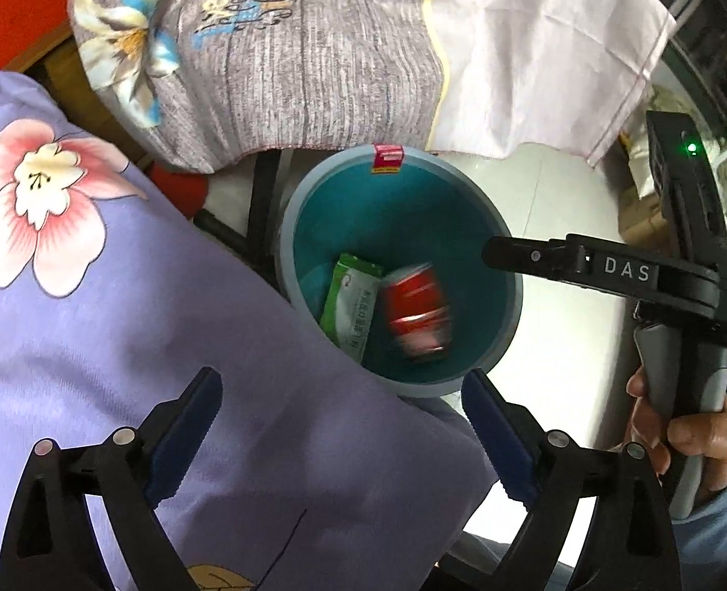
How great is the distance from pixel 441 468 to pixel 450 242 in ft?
0.90

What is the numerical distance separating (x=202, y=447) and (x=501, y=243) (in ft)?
0.60

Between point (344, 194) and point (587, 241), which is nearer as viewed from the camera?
point (587, 241)

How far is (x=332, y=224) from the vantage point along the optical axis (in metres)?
0.37

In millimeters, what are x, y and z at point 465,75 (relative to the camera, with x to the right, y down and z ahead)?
(145, -296, 341)

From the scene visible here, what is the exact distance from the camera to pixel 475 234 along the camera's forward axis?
334 mm

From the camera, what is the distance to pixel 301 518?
12.4 centimetres

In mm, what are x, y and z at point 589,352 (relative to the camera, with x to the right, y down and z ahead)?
(761, 194, 860)

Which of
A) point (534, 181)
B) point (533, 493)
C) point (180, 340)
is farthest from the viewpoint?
point (534, 181)

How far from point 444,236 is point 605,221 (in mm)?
1300

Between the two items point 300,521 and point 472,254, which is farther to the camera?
point 472,254

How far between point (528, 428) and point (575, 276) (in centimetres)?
8.1

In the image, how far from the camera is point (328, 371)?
157mm

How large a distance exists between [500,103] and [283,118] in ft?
1.05

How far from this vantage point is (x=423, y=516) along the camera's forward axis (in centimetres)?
14.3

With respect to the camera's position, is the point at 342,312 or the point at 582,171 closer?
the point at 342,312

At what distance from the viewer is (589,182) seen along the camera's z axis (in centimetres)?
118.0

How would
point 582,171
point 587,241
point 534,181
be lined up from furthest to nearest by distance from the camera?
point 582,171
point 534,181
point 587,241

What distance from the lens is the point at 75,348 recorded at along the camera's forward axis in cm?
11.2

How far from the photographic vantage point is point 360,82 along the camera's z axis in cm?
26.6

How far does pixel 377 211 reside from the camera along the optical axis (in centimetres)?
37.0

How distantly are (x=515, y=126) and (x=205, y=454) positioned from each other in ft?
1.67

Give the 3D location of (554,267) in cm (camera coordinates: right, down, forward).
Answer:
(9.2, -1.3, 13.2)
